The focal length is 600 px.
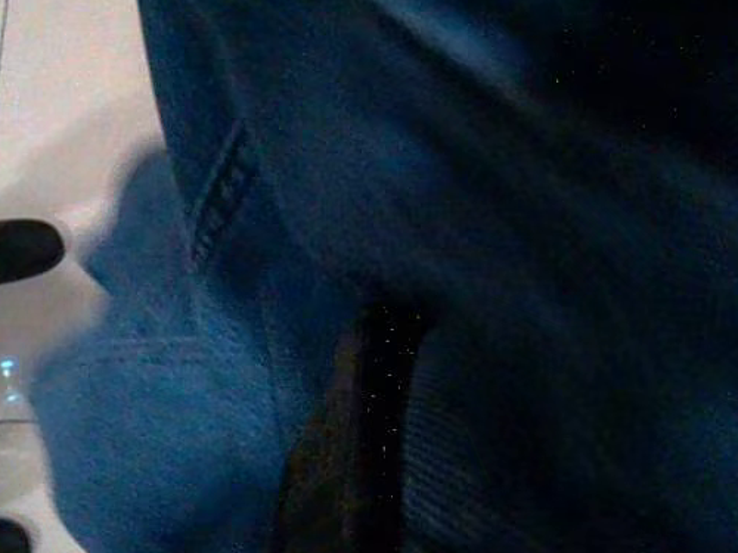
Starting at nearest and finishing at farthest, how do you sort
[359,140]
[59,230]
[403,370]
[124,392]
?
1. [403,370]
2. [359,140]
3. [124,392]
4. [59,230]

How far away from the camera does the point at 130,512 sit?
10.6 cm

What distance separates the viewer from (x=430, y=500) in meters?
0.063

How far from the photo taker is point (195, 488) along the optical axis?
0.341ft

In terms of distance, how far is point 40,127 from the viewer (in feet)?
2.025

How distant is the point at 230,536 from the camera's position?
0.096m

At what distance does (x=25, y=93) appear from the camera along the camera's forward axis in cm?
62.0

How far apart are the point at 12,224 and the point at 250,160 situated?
583 mm

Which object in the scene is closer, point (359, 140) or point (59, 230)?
point (359, 140)

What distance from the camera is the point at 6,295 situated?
595mm

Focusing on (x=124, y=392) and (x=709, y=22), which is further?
(x=124, y=392)

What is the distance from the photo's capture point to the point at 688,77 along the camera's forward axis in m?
0.069

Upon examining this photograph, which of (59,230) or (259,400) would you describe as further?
(59,230)

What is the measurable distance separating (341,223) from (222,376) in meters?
0.042

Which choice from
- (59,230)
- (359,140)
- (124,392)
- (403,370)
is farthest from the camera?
(59,230)

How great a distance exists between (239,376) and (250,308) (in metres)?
0.013

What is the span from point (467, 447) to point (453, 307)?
1.7cm

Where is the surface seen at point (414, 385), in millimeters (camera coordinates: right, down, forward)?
(5, 13, 69)

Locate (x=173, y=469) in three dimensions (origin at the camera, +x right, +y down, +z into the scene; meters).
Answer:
(-0.036, 0.035, 0.108)

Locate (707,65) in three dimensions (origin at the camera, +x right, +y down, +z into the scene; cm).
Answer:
(3.9, -2.4, 6.8)

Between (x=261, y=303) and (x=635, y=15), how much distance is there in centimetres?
6.9

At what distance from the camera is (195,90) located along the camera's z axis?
0.334ft
